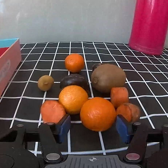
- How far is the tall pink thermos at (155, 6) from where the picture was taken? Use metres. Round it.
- 0.35 metres
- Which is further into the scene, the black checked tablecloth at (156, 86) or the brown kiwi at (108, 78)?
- the black checked tablecloth
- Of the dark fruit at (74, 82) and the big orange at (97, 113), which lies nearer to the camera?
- the big orange
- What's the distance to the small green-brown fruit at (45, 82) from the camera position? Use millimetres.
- 209 millimetres
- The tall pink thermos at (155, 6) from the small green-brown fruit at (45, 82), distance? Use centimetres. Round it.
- 40 centimetres
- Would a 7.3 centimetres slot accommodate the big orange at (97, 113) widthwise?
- yes
